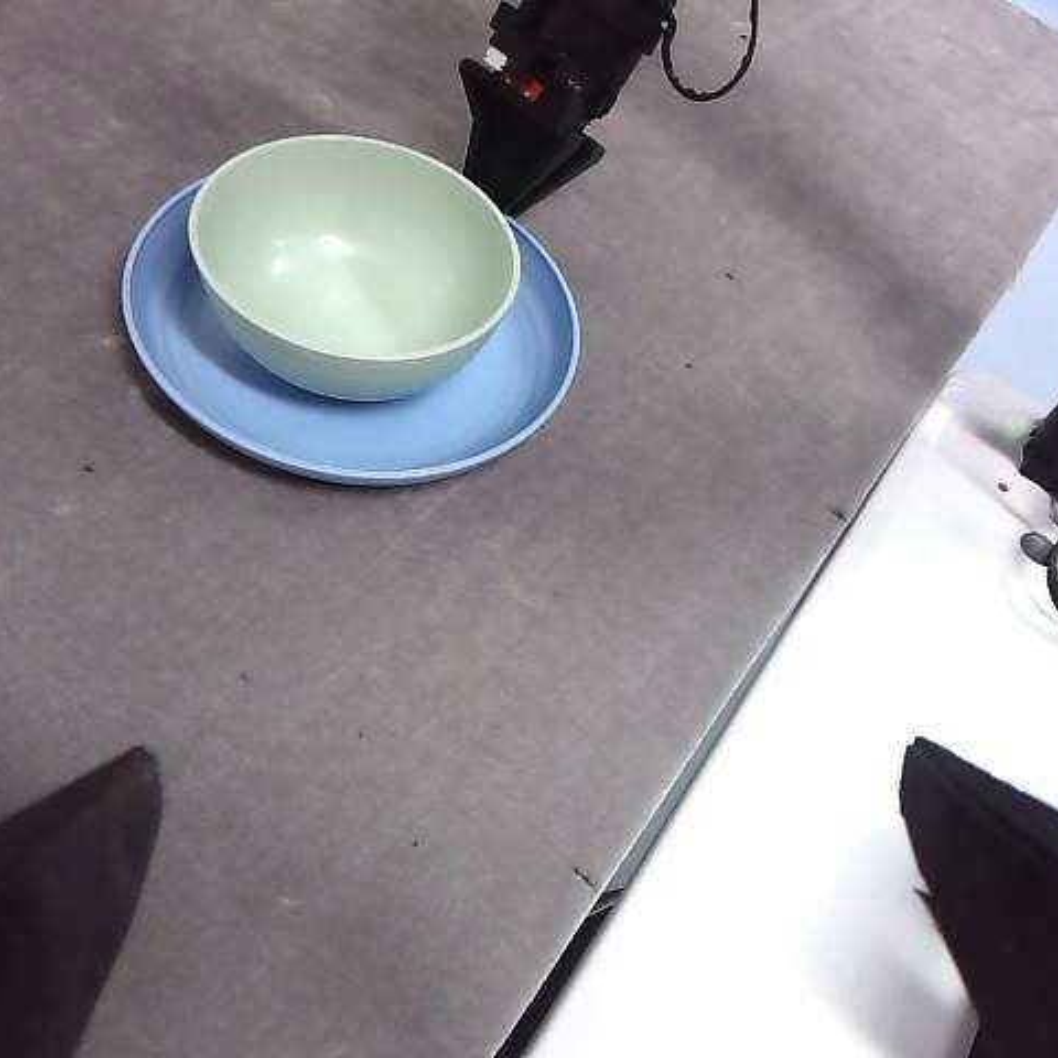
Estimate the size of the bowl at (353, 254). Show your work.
Real span: about 13.3 cm
Edge pixels: (245, 152), (460, 367)
Apparent span = sqrt((460 - 245)^2 + (367 - 152)^2) = 304 px
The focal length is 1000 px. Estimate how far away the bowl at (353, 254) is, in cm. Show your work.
Depth = focal length * real span / apparent span = 1000 * 13.3 / 304 = 43.8 cm
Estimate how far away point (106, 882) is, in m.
0.109
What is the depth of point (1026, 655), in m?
0.452
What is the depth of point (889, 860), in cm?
38.2
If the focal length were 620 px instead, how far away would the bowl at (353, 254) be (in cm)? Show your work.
Depth = focal length * real span / apparent span = 620 * 13.3 / 304 = 27.1 cm
